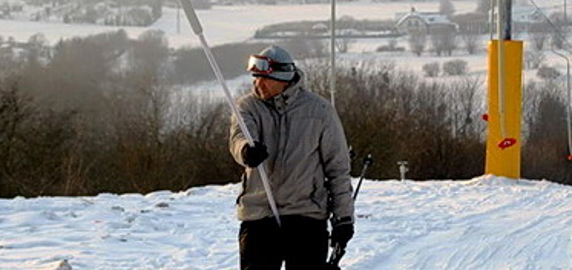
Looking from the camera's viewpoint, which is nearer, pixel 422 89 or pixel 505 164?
pixel 505 164

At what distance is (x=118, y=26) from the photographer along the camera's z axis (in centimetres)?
7542

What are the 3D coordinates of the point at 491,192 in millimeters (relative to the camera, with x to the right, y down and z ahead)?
(2869, 800, 15059)

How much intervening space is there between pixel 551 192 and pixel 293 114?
979cm

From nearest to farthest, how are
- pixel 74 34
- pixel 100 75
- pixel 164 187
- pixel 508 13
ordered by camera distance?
1. pixel 508 13
2. pixel 164 187
3. pixel 100 75
4. pixel 74 34

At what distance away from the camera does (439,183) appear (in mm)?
16145

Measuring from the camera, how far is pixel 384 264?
10.1 metres

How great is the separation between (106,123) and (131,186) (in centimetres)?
1494

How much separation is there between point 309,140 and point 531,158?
55.7 meters

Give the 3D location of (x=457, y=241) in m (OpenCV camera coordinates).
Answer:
(1.79, 1.11, 11.25)

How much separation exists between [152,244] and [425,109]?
47.8 meters

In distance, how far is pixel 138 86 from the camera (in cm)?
5619

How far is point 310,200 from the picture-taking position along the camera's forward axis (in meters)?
6.02

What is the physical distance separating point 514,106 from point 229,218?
635 centimetres

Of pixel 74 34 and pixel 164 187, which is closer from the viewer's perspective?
pixel 164 187

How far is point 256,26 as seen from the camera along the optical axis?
76474 mm

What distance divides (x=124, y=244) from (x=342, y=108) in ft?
122

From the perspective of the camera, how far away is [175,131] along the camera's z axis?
46.6 meters

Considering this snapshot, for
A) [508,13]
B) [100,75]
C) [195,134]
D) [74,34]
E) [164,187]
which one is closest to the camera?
[508,13]

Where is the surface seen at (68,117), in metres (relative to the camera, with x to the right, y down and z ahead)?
(-8.93, -0.71, 45.65)

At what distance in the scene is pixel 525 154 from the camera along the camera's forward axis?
6075 cm

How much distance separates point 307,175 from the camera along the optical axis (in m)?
6.01

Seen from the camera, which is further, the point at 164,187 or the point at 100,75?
the point at 100,75
